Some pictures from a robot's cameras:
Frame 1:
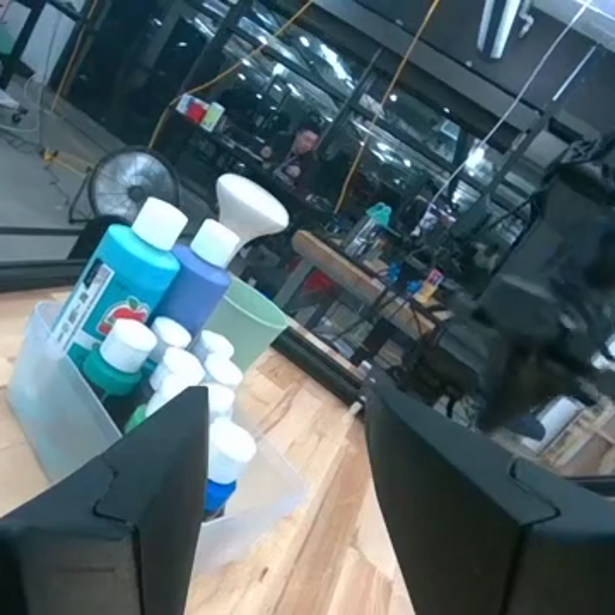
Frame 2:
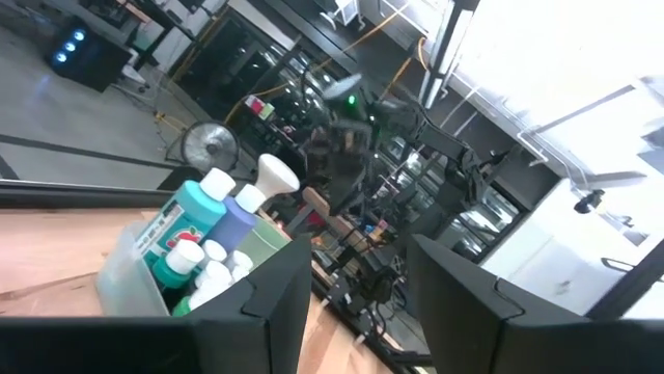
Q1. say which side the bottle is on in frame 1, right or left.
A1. left

